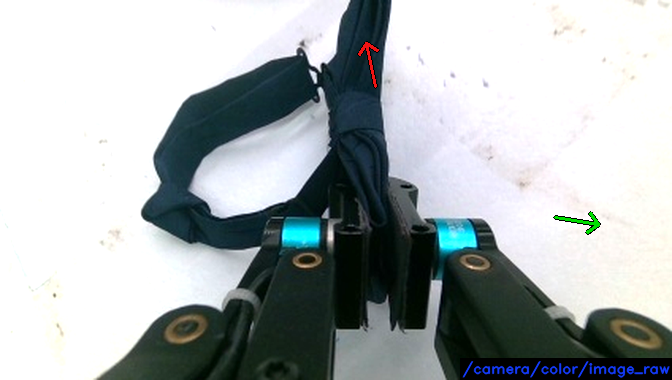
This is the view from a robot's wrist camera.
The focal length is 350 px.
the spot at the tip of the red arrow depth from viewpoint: 111 millimeters
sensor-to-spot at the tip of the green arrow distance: 116 millimeters
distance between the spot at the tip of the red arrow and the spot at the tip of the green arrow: 99 millimeters
